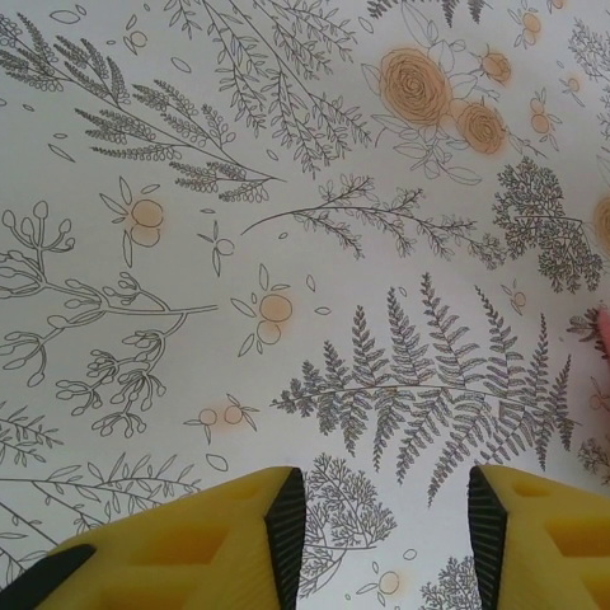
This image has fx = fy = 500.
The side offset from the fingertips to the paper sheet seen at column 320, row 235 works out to 1.0 inches to the left.
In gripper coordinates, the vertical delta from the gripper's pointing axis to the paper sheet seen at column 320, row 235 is 0.3 inches up.
